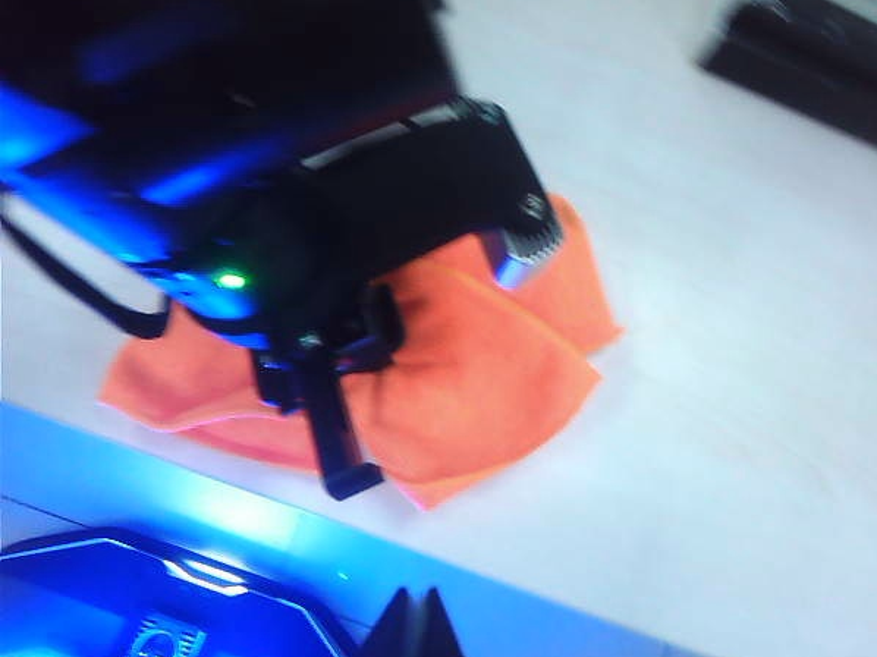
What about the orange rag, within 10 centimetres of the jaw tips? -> no
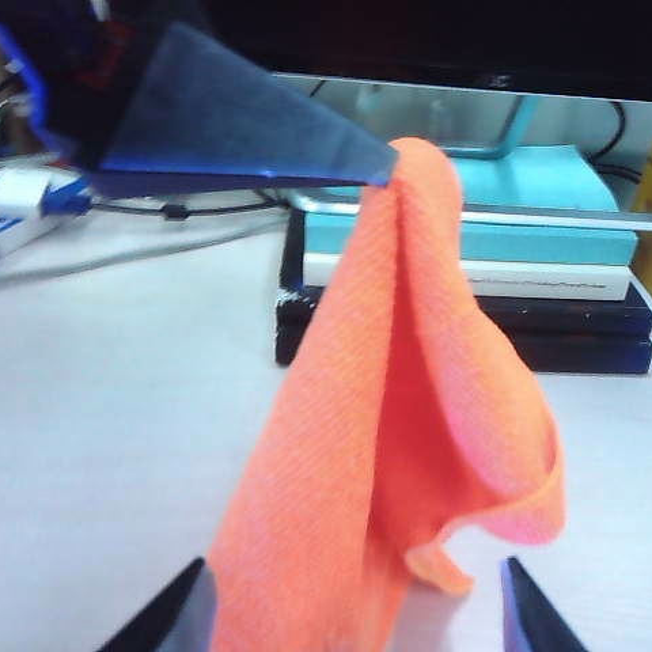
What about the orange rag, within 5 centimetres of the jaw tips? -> no
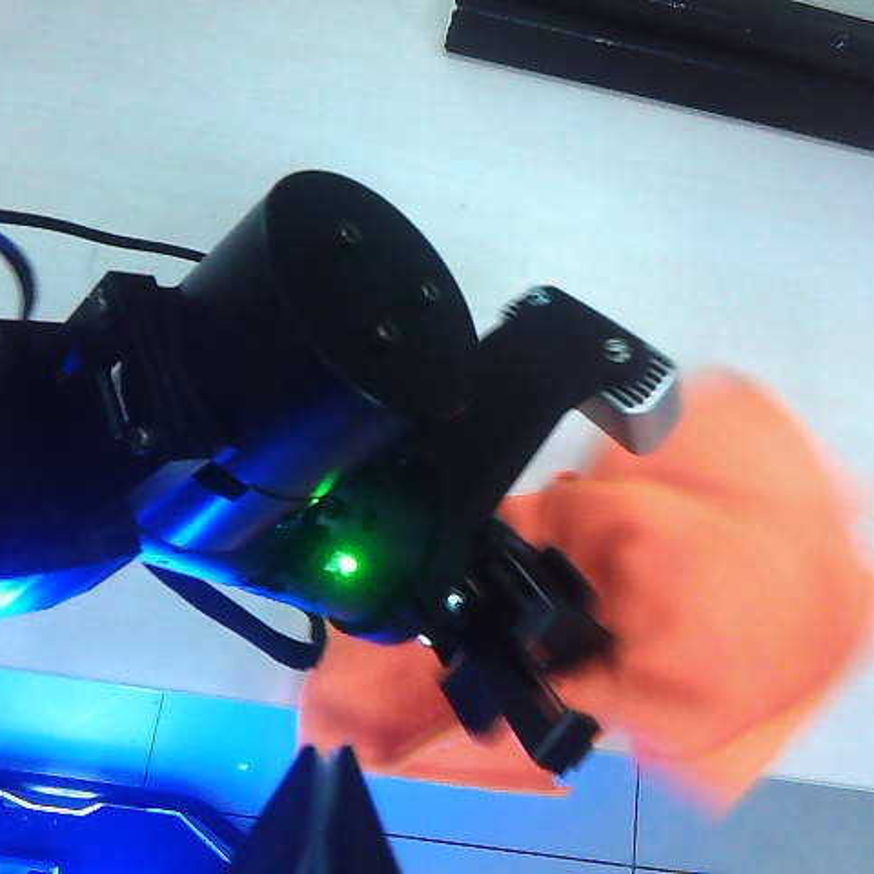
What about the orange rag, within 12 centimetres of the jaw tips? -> no
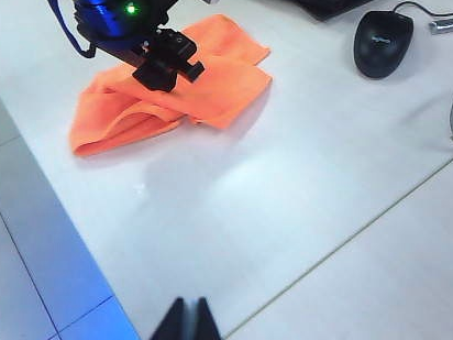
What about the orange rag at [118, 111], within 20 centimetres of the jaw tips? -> no
